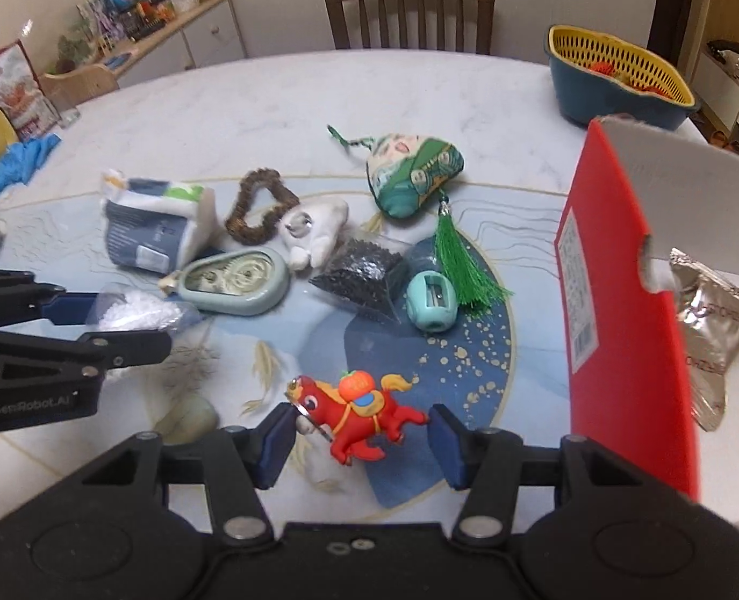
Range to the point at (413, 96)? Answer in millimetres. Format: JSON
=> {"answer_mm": 387}
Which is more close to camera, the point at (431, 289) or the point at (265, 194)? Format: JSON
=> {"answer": "point at (431, 289)"}
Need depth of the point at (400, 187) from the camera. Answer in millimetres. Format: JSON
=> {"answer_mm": 263}
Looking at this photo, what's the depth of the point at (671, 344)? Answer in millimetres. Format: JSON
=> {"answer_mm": 105}
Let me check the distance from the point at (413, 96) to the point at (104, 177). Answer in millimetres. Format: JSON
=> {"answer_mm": 310}
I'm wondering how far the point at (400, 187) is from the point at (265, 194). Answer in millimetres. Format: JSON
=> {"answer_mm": 116}
